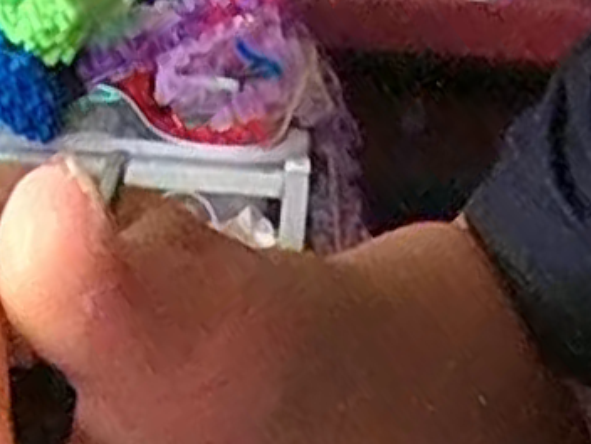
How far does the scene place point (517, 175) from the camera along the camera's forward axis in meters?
0.343

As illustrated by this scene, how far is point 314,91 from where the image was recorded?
801 mm

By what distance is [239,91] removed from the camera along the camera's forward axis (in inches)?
29.41

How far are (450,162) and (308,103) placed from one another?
37.6 cm

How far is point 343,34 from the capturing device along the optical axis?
1.091 meters

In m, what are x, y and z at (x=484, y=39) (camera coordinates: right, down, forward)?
(0.182, -0.178, 1.153)

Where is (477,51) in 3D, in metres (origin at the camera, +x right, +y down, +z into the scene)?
(0.175, -0.166, 1.152)

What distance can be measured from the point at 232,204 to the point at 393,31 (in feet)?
1.364

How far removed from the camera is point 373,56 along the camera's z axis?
110.8 cm

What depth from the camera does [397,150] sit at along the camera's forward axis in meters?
1.122

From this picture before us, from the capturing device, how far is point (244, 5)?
78.6cm

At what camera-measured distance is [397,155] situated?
112.4 centimetres

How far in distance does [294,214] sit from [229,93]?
8.9 centimetres

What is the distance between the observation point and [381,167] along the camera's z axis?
1116mm

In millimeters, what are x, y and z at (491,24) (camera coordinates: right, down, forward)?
(190, -193, 1160)
